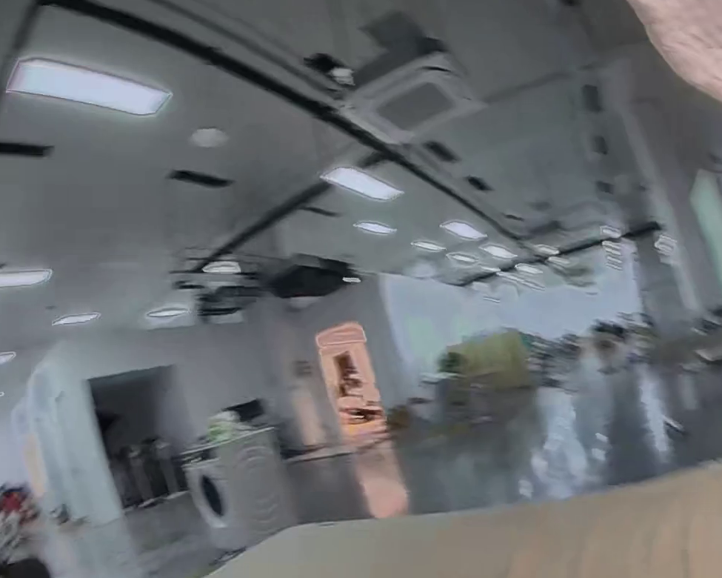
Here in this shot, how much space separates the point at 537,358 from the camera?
7.00 m

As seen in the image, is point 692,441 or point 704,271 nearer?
point 692,441

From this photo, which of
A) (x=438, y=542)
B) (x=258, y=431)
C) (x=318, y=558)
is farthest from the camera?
(x=258, y=431)

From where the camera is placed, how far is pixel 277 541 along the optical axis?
1.43 meters

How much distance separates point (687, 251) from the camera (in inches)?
187.45

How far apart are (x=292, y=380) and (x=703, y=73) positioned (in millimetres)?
8487

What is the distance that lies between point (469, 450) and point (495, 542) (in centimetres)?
374.3

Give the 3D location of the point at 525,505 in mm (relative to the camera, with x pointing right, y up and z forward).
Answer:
(476, -636, 1060)

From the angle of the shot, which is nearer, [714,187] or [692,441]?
[692,441]

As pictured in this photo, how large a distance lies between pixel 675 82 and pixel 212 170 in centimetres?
760.1

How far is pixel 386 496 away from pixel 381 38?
5415 mm

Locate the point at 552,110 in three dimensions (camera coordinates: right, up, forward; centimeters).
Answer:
(316.7, 342.2, 678.6)

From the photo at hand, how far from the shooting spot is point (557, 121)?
7.05 metres

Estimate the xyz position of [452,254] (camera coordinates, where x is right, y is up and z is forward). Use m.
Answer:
(1.771, 0.706, 8.208)

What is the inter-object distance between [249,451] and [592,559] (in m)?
2.77

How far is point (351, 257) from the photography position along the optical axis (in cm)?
881.4

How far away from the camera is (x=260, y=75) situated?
11.326 ft

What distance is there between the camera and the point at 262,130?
6472 millimetres

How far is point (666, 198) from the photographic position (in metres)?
5.02

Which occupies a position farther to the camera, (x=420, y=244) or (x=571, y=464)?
(x=420, y=244)

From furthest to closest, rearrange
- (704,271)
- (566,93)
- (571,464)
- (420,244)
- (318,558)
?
(420,244) > (566,93) > (704,271) > (571,464) > (318,558)

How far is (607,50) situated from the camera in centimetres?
536.7

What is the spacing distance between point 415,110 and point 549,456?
3.37 meters
